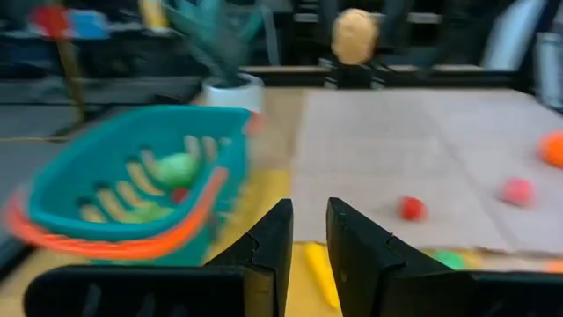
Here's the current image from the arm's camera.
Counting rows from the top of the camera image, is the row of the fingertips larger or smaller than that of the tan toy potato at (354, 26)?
The row number is larger for the fingertips.
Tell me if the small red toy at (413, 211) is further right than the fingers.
yes
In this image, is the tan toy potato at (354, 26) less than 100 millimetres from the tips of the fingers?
no
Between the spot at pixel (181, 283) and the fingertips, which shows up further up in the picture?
In the picture, the fingertips appear further up.
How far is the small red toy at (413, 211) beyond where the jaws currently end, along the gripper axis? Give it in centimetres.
17.2 centimetres along the approach axis.
